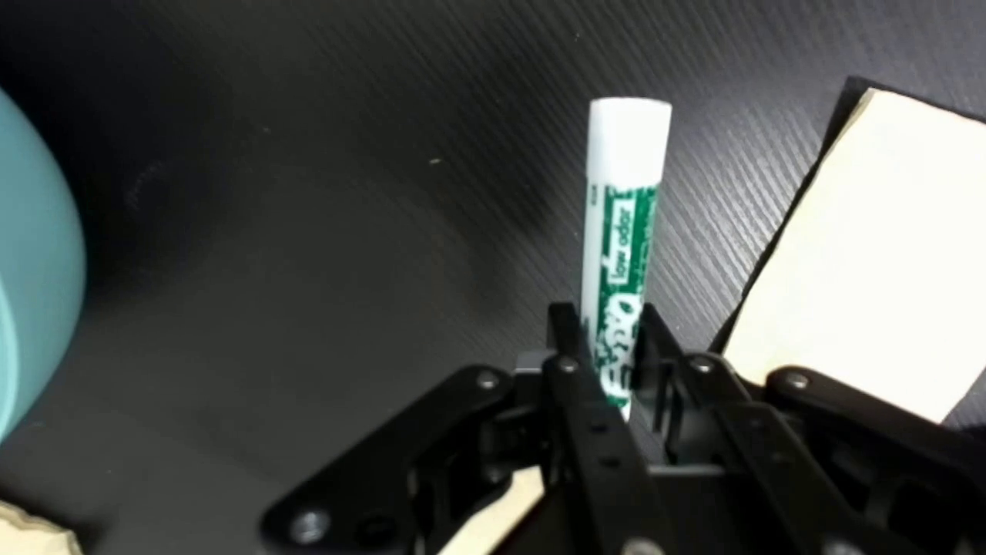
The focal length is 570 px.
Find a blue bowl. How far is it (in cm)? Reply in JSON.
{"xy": [42, 255], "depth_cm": 15.7}
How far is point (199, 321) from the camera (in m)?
0.23
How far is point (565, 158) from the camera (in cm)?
19.5
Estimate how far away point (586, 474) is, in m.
0.09
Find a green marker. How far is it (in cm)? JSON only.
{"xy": [628, 120], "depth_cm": 12.9}
